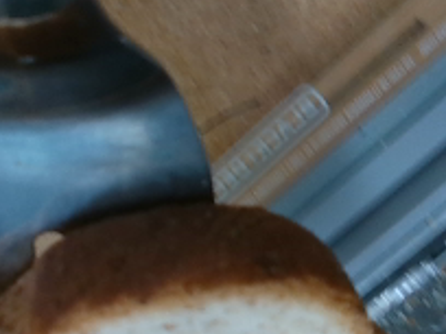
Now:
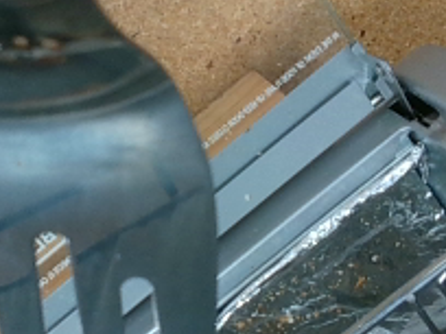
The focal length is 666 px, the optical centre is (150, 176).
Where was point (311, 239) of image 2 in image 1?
out of view
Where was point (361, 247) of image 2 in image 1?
out of view
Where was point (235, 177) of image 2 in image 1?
out of view
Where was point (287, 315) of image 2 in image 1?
out of view
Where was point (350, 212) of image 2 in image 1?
out of view
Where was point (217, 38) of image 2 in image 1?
out of view
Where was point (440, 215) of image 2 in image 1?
out of view
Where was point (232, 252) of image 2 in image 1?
out of view
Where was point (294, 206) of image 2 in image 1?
out of view
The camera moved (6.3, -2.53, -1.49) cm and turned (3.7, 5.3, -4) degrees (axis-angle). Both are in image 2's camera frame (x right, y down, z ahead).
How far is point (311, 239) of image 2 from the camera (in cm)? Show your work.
Same point in image 1: out of view, so can't triangulate
Estimated depth ≈ 21.3 cm
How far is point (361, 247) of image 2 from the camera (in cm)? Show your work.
Same point in image 1: out of view, so can't triangulate
Estimated depth ≈ 24.7 cm
